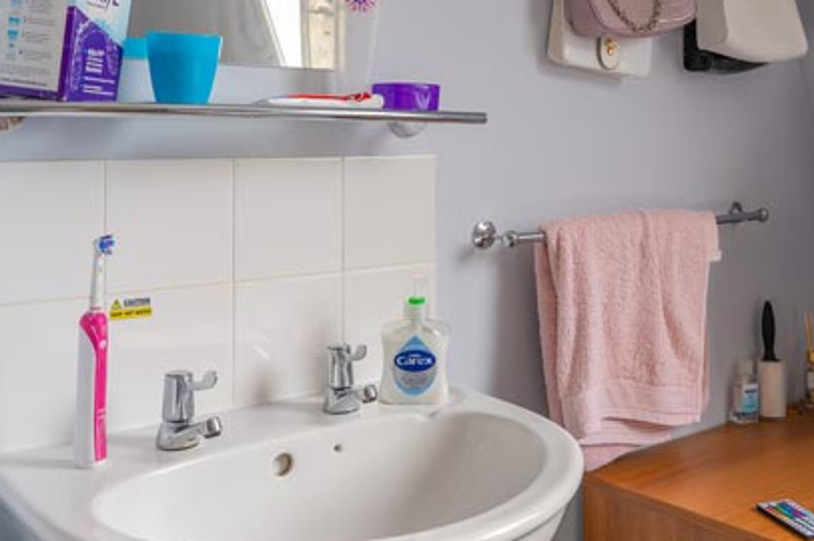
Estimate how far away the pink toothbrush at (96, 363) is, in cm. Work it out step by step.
Edges: (97, 239), (90, 465)
Physical size across the view ≈ 24.7 cm
Size in pixels = √((97 - 90)² + (465 - 239)²) = 226 px
Focal length ≈ 1040 px
Distance from the camera = focal length · physical size / size in pixels = 1040 · 24.7 / 226 = 113.7 cm
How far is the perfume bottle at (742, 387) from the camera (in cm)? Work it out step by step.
Edges: (747, 359), (742, 424)
Physical size across the view ≈ 12.8 cm
Size in pixels = √((747 - 742)² + (424 - 359)²) = 65 px
Distance from the camera = focal length · physical size / size in pixels = 1040 · 12.8 / 65 = 204.8 cm
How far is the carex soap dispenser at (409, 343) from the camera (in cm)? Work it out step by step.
Edges: (414, 295), (413, 405)
Physical size across the view ≈ 15.0 cm
Size in pixels = √((414 - 413)² + (405 - 295)²) = 110 px
Distance from the camera = focal length · physical size / size in pixels = 1040 · 15.0 / 110 = 141.8 cm
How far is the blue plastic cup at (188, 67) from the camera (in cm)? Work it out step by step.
Edges: (147, 55), (220, 55)
Physical size across the view ≈ 8.2 cm
Size in pixels = 220 - 147 = 73 px
Distance from the camera = focal length · physical size / size in pixels = 1040 · 8.2 / 73 = 116.8 cm
